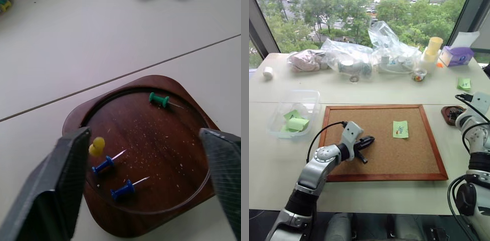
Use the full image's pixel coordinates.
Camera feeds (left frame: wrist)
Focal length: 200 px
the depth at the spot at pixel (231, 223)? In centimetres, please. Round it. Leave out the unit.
6
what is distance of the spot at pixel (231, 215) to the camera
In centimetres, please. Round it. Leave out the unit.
6
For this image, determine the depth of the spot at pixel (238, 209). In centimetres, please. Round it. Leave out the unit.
6
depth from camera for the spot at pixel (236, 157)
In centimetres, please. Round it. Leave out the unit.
6
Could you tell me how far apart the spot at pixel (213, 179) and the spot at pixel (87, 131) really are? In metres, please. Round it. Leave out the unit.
0.05
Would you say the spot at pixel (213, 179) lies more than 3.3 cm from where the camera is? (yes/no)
Yes
